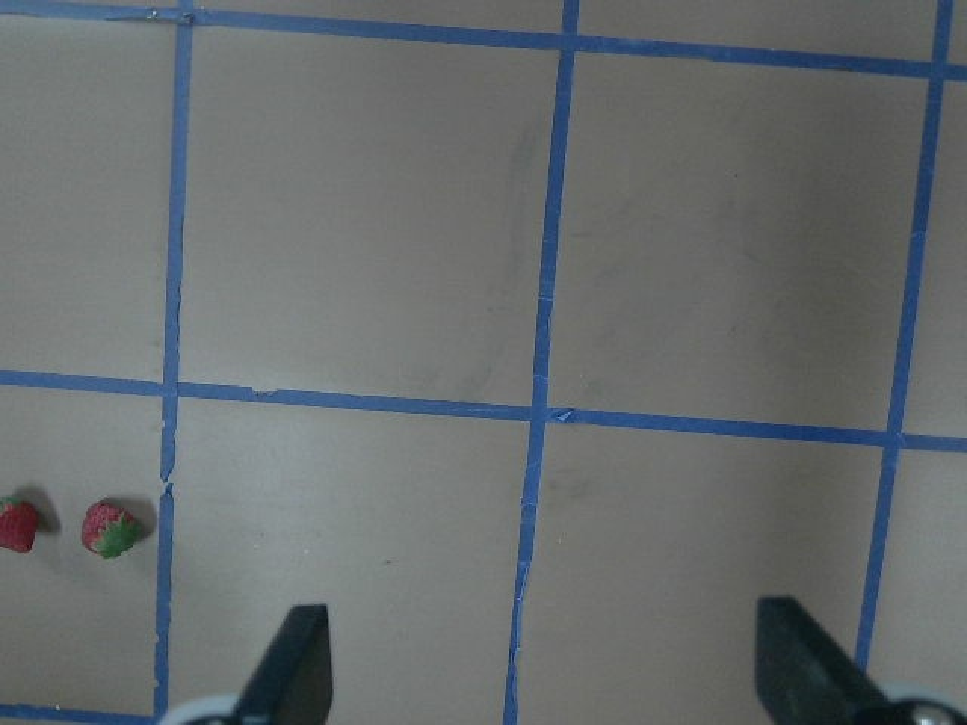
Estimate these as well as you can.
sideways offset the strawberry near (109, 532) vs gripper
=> left 0.255 metres
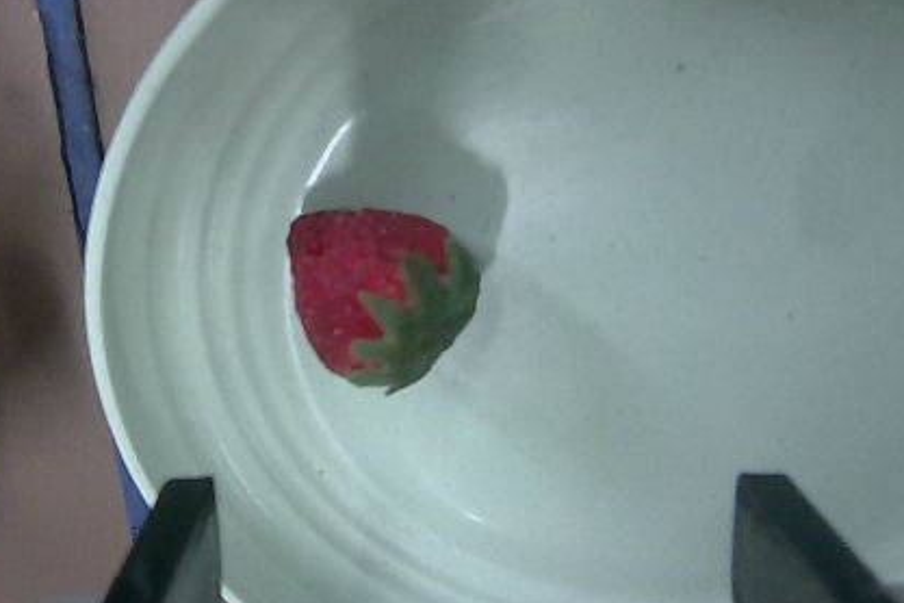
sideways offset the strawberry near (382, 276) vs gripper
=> left 0.015 metres
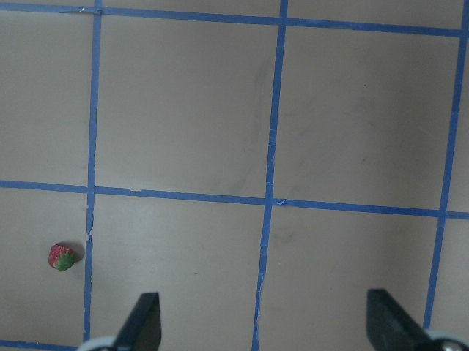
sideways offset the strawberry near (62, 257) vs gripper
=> left 0.246 metres
